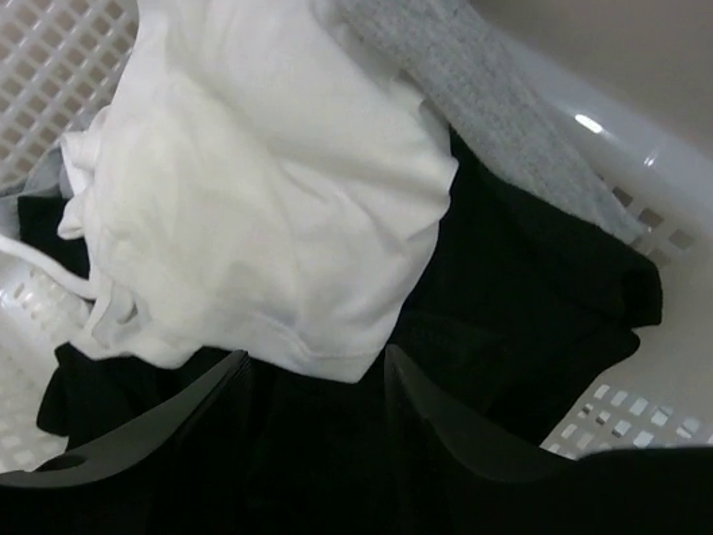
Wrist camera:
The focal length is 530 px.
The point at (417, 8) is how far from the camera? Use metres. Format: JSON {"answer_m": 0.140}
Depth check: which is nearer the camera, the point at (291, 290) or the point at (210, 388)? Format: JSON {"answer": "point at (210, 388)"}
Guess how far the point at (499, 163) is from the lens. Use metres. Format: JSON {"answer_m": 0.152}
How far is the point at (291, 290) from the point at (417, 8)? Use metres. Format: JSON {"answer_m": 0.097}
For this image, determine the depth of the point at (345, 89). Use metres. Format: JSON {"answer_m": 0.161}
If I'm looking through this camera, how far away is the point at (651, 51)? Use metres. Format: JSON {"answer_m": 0.126}
What is the depth value of the point at (422, 462)? Use metres. Format: JSON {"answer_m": 0.086}
